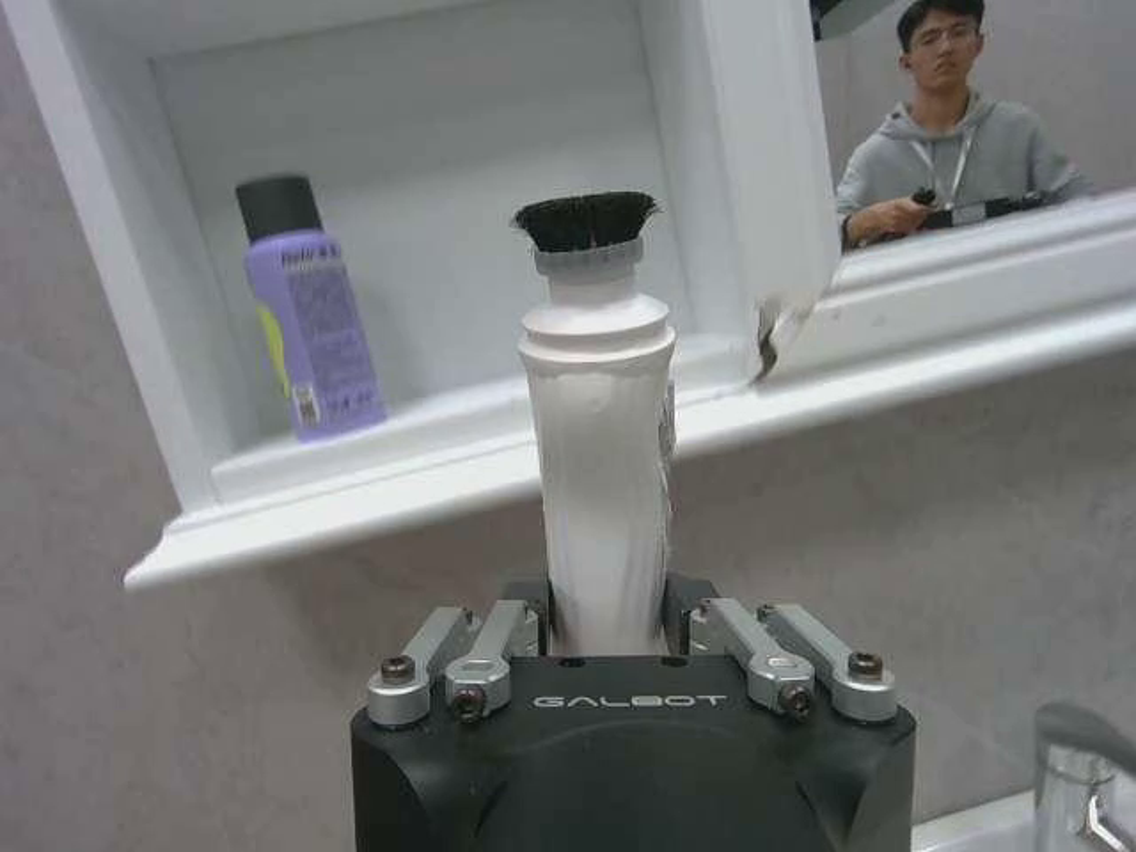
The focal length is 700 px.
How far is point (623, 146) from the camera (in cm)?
39.6
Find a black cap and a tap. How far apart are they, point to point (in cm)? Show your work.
Black cap: at (277, 205), depth ~ 31.2 cm
Tap: at (1083, 753), depth ~ 40.6 cm
Difference in the image plane ~ 52.1 cm
Depth difference = 40.6 - 31.2 = 9.4 cm
Distance = sqrt(difference in the image plane**2 + depth difference**2) = sqrt(52.1**2 + 9.4**2) = 52.9 cm
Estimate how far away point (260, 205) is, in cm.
31.1
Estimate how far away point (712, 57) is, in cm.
30.0
